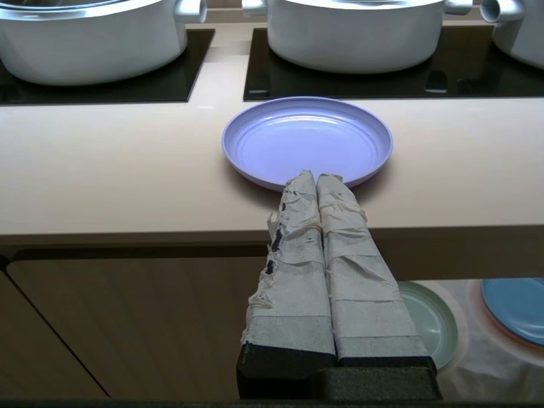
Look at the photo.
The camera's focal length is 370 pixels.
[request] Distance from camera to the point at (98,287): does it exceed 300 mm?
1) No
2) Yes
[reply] 2)
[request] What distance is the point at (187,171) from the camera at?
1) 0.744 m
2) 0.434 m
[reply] 2)
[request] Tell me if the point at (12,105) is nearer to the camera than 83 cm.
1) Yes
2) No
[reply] 1)
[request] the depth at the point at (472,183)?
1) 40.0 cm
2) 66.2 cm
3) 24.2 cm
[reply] 1)
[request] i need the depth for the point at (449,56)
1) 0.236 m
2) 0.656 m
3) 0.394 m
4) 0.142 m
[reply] 2)
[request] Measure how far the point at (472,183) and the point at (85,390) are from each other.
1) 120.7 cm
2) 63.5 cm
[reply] 2)
